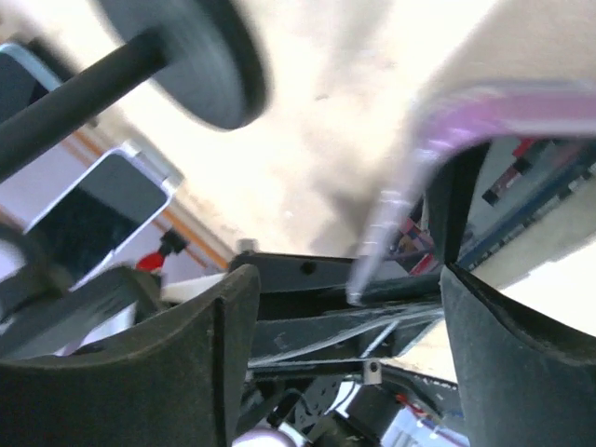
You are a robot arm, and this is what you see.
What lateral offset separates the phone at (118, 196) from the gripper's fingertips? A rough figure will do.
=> 241 mm left.
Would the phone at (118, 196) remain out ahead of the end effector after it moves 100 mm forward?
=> Yes.
